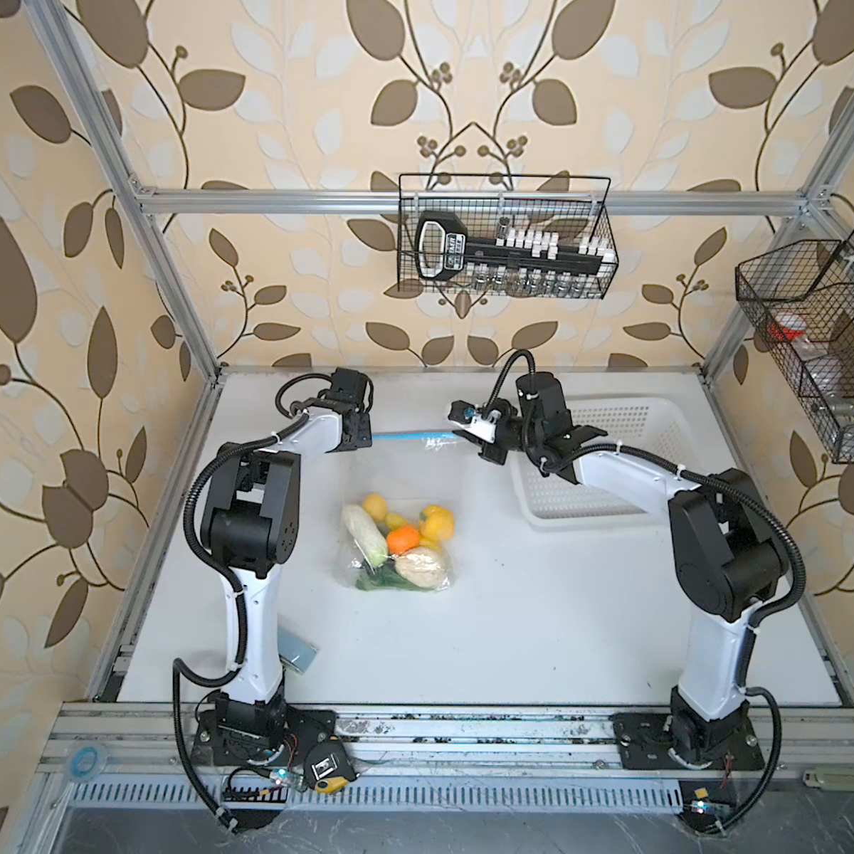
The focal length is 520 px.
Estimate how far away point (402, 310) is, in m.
1.14
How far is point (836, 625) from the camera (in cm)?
91.0
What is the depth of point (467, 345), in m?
1.22
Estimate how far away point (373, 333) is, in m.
1.19
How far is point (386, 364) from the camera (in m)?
1.25
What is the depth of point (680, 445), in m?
1.00
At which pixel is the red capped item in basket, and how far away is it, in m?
(792, 326), 0.822 m
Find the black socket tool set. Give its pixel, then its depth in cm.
(445, 249), 85.6 cm
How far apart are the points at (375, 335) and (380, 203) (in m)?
0.34
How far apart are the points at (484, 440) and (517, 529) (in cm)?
22.7
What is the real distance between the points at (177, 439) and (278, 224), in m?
0.51
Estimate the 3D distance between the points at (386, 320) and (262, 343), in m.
0.30
